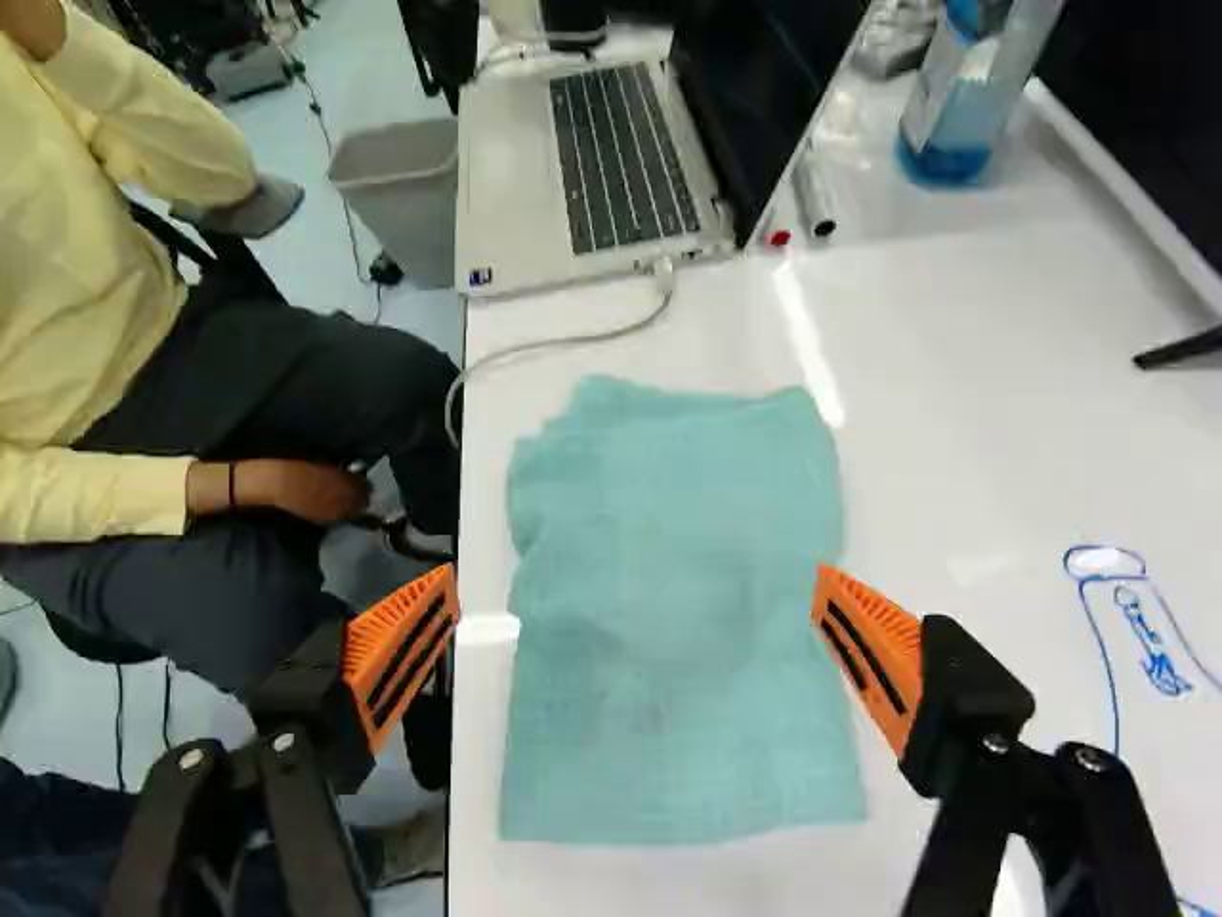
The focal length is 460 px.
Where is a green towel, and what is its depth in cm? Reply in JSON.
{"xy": [680, 711], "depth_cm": 21.1}
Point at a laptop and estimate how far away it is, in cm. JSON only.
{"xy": [600, 170], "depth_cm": 40.1}
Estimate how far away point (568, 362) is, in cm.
32.8
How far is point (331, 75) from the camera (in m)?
2.263
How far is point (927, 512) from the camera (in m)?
0.259
